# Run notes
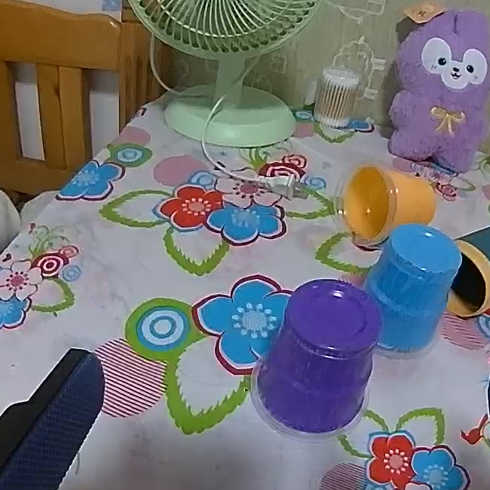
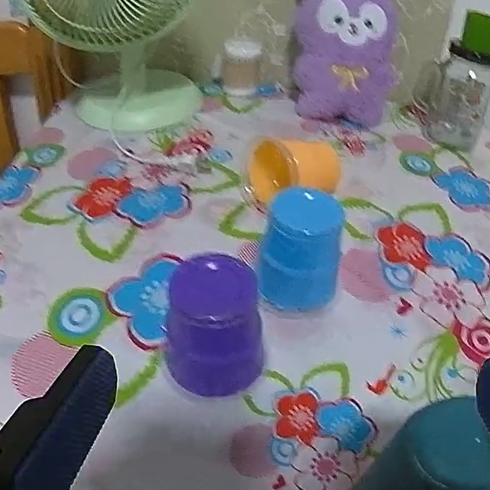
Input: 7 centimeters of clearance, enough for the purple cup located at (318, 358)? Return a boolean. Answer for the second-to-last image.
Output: True
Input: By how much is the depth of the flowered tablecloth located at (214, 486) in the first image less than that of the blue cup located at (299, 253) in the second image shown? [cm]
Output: 9.4 centimeters
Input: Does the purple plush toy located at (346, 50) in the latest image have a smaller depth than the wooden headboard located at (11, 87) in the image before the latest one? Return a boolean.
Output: True
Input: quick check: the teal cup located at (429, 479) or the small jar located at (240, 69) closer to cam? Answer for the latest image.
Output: The teal cup
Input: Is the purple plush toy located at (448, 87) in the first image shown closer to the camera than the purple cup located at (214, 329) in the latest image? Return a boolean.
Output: False
